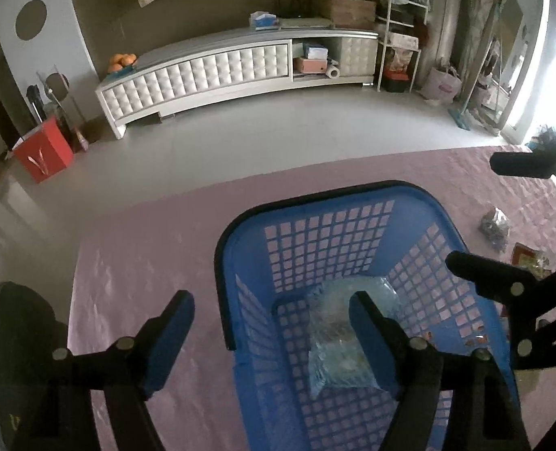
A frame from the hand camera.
- Which is farther out, the blue lattice basket at (347, 197) or the pink tablecloth at (137, 262)?
= pink tablecloth
- What distance is the pale blue snack packets at (331, 359) from the camera at? Answer in m. Just the number.
= 0.188
- Between the pink tablecloth at (137, 262) and pixel (304, 53), what's the distance? Answer in m. Just the number.
= 1.436
